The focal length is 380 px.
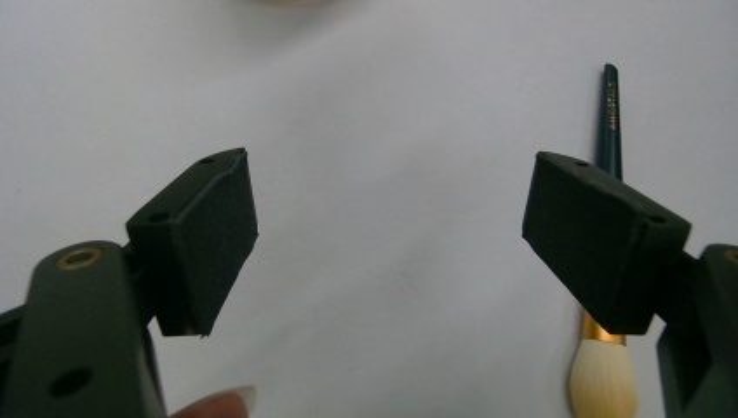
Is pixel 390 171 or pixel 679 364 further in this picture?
pixel 390 171

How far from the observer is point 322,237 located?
184 millimetres

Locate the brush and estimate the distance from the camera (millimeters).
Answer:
(603,380), 156 millimeters

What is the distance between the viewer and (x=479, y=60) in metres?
0.22

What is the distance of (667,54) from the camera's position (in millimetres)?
219

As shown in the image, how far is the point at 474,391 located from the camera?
0.529 ft

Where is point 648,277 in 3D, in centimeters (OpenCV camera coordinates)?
(5.7, 1.4, 7.6)

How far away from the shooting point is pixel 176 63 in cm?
21.9

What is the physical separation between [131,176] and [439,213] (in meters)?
0.16

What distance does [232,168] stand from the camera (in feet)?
0.30

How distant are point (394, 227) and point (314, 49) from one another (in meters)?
0.12

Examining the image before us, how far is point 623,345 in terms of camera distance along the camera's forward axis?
16.7 centimetres

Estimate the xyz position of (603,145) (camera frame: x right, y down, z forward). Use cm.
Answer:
(12.3, -3.4, 19.7)

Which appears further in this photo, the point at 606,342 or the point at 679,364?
the point at 606,342

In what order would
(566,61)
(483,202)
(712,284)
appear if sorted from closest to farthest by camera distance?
1. (712,284)
2. (483,202)
3. (566,61)

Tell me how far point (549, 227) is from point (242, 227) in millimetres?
79

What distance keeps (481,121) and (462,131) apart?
0.042ft

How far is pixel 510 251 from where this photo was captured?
182 mm
